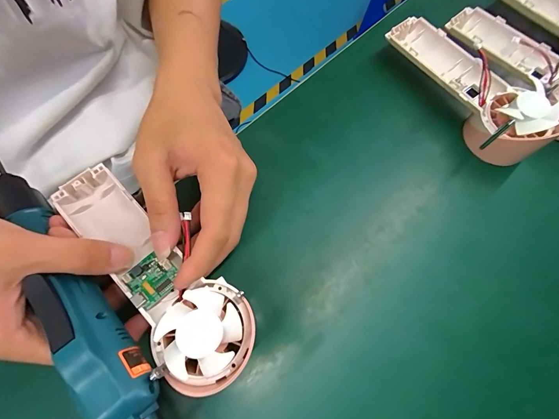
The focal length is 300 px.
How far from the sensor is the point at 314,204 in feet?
0.855

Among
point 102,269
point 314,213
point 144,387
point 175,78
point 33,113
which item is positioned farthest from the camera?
point 33,113

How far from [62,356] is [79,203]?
0.110 m

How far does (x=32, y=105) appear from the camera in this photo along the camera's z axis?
28.9 centimetres

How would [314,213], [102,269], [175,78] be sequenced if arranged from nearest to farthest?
[102,269], [175,78], [314,213]

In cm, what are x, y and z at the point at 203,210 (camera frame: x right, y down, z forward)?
(-4.7, 0.1, 18.9)

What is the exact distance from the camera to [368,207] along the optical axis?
0.838ft

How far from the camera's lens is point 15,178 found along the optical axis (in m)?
0.238

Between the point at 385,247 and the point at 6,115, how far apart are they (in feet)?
1.179

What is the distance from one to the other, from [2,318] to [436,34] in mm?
399

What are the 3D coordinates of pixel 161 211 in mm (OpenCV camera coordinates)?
(-76, 1, 195)

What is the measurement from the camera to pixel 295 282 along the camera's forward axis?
237mm

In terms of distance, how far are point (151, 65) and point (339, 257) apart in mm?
314

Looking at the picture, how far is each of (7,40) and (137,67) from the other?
0.469 ft

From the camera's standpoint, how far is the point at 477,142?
0.855 feet

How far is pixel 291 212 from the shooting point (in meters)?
0.256

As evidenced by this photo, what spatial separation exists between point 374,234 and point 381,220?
14 mm

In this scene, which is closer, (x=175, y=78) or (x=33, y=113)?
(x=175, y=78)

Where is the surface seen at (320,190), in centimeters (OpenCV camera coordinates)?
(3.8, -1.7, 26.4)

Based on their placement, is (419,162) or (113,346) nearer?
(113,346)

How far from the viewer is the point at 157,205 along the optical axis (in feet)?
0.640

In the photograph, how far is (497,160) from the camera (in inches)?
10.36

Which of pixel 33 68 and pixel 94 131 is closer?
pixel 33 68
